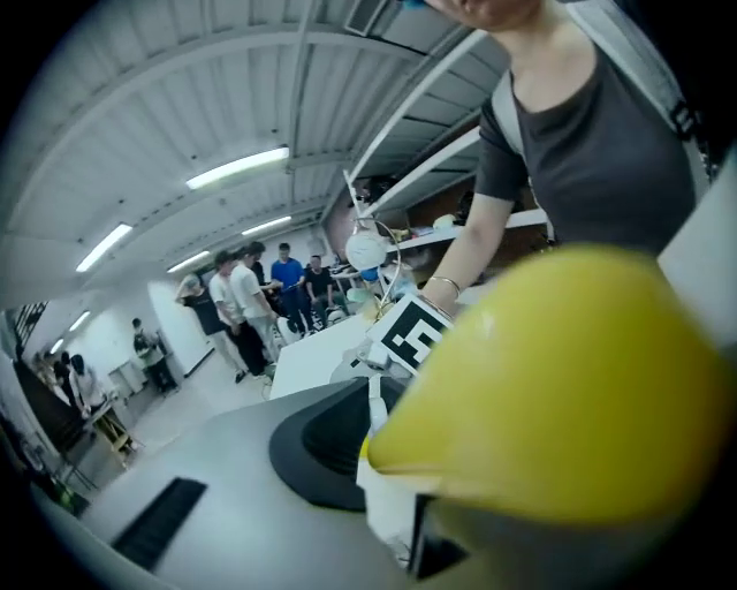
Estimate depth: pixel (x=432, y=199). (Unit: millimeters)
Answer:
1650 mm
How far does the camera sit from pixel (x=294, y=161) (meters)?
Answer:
2.252 m
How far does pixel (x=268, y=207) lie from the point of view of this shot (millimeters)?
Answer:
3729 mm
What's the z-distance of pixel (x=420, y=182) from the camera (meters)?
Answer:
1.126 m
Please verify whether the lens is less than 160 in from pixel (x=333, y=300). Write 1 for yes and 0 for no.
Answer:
1
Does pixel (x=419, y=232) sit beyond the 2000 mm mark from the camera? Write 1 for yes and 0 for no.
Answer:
0
